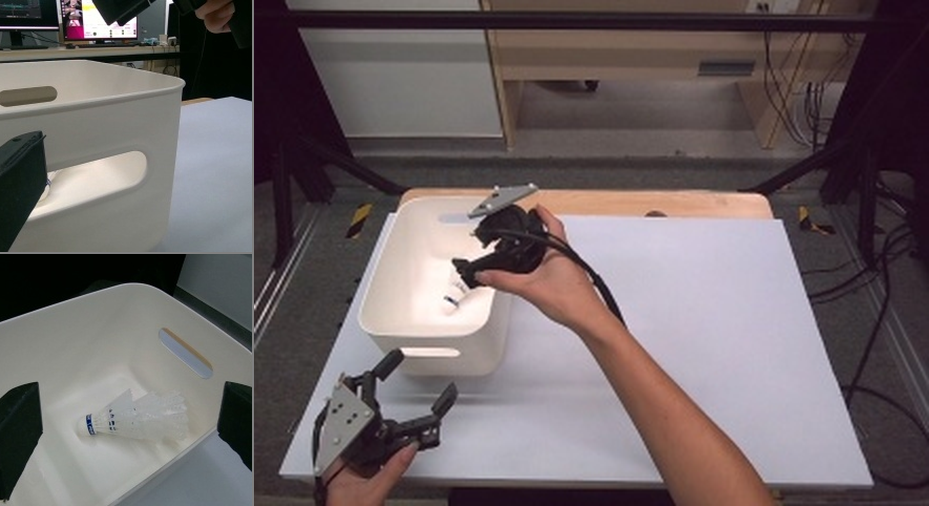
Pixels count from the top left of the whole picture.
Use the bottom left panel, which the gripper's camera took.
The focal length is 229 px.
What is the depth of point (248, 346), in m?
1.335
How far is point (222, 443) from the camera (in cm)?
30.1
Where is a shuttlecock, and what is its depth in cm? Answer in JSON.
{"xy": [135, 416], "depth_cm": 27.1}
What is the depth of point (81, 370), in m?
0.318
